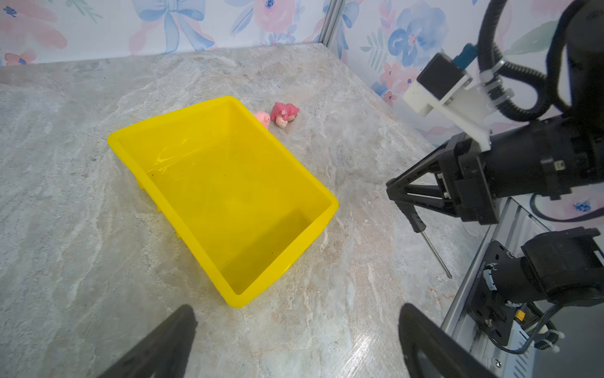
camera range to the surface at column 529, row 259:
32.9 cm
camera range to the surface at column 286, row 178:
33.0 cm
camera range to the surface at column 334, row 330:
27.8 cm
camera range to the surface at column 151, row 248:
26.5 cm
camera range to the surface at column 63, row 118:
31.8 cm
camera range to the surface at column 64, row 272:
22.9 cm
